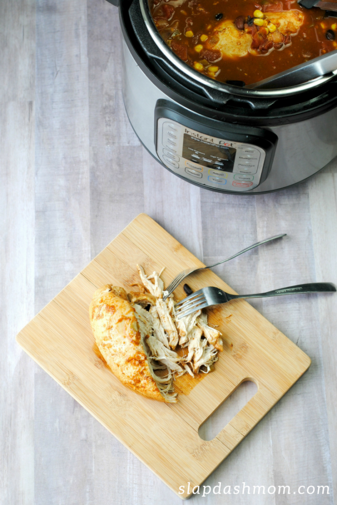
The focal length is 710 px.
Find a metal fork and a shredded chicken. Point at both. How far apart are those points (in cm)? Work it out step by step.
Metal fork: pixel (192, 269), depth ≈ 88.8 cm
Shredded chicken: pixel (173, 335), depth ≈ 85.6 cm
Offset in the image plane ≈ 8.1 cm
Depth offset = 88.8 - 85.6 = 3.2 cm
Total distance = sqrt(offset in the image plane^2 + depth offset^2) = sqrt(8.1^2 + 3.2^2) = 8.7 cm
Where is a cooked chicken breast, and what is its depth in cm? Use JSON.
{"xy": [150, 338], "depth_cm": 85.0}
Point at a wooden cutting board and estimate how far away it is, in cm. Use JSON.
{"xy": [198, 396], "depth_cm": 85.7}
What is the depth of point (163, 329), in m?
0.862
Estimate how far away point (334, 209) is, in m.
0.938
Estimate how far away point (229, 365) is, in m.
0.867
